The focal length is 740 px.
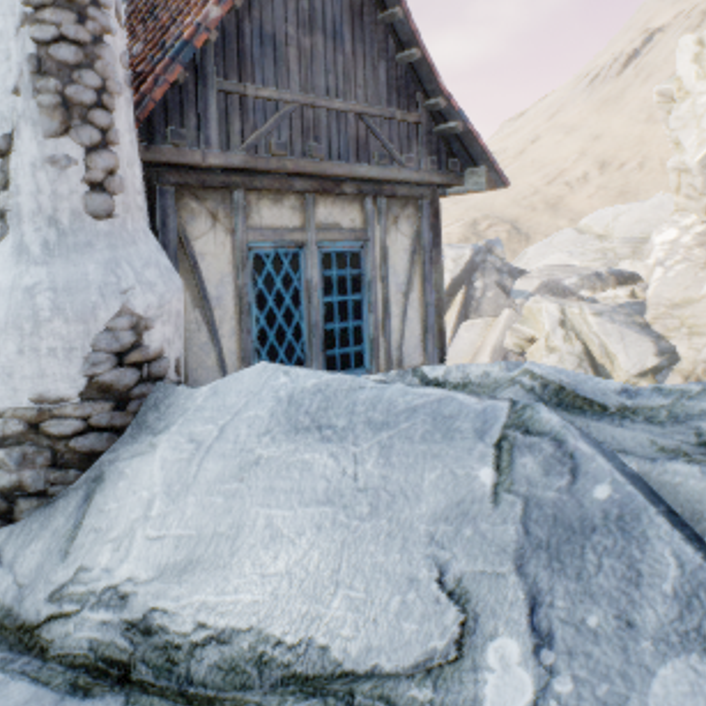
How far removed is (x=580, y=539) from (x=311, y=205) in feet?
13.9

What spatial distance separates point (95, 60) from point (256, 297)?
2.55m

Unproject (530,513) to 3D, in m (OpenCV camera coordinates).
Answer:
(0.70, 0.66, 3.35)

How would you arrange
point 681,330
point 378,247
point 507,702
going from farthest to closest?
point 681,330, point 378,247, point 507,702

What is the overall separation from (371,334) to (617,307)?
1076 inches

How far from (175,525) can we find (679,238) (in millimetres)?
34735

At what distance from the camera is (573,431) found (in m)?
3.61

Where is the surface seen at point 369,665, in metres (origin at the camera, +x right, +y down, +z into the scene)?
(0.03, 1.20, 3.03)

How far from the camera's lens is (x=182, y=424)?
4114 mm

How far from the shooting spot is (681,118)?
116 ft

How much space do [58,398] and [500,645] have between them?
8.39 ft

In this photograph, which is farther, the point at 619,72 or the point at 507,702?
the point at 619,72

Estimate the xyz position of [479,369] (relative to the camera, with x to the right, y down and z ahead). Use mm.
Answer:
(714, 78, 4689)

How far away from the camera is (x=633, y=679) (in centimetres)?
288

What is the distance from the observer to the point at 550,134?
7498 centimetres

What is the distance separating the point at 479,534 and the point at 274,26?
4.65 metres

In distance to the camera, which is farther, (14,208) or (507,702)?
(14,208)

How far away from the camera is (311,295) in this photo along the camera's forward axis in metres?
6.77

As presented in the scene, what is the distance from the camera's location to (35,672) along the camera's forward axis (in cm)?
322

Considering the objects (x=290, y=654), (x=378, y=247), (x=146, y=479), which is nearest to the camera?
(x=290, y=654)

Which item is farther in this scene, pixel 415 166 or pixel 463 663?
pixel 415 166

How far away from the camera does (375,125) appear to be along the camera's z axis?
7.18 m

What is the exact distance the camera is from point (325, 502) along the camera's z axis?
11.5ft
